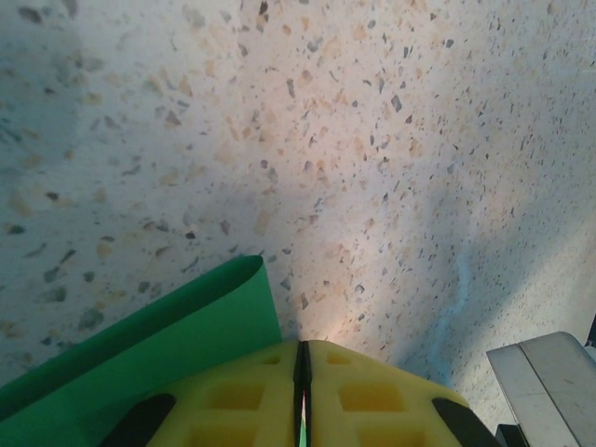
the surface at <360, 82> depth value = 84 mm
the surface at <118, 402> depth value = 63 mm
range to the surface at <231, 211> = 71 mm
more distant of the surface at <130, 183> / the surface at <282, 275> = the surface at <282, 275>
distance camera to the surface at <223, 173> = 67 mm
